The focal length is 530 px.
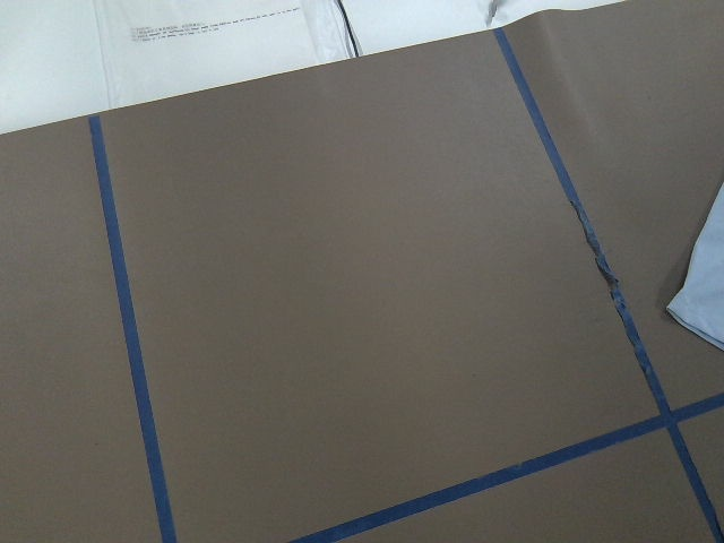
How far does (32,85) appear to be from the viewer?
1.965 ft

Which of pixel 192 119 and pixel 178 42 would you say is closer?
pixel 192 119

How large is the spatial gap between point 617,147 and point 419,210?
20.6cm

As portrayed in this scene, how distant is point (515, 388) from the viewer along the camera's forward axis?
433 mm

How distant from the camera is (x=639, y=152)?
1.656ft

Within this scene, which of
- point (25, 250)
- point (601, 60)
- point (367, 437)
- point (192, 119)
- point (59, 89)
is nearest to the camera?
point (367, 437)

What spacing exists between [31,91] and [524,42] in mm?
546

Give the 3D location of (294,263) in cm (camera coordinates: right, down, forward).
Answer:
(-5.8, -1.0, 45.3)

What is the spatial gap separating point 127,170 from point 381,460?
333 mm

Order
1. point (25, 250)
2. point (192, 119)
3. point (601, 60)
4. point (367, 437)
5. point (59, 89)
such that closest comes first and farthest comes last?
1. point (367, 437)
2. point (25, 250)
3. point (192, 119)
4. point (601, 60)
5. point (59, 89)

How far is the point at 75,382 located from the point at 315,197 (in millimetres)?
247

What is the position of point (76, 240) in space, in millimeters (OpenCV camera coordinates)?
(-244, -29, 448)

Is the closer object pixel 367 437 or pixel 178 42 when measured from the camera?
pixel 367 437

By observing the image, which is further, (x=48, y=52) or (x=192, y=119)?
(x=48, y=52)

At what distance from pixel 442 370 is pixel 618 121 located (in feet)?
0.997

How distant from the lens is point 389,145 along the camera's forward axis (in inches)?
19.34

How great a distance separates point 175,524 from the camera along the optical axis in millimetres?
389

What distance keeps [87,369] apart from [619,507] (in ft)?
1.418

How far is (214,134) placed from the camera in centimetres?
48.4

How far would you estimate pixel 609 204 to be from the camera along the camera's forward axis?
19.16 inches

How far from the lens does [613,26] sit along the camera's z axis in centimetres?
54.7

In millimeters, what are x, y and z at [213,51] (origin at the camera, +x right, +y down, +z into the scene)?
(-178, -266, 626)

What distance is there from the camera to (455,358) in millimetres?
437
